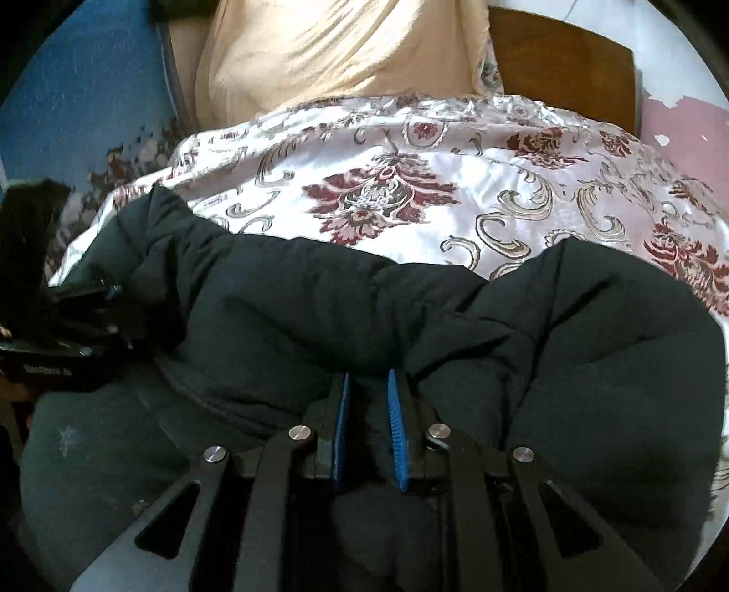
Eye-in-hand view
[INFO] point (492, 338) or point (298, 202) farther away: point (298, 202)
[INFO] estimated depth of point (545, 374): 0.110 meters
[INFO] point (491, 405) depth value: 0.102 meters
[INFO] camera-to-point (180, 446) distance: 0.091 meters
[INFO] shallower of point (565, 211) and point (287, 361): point (287, 361)
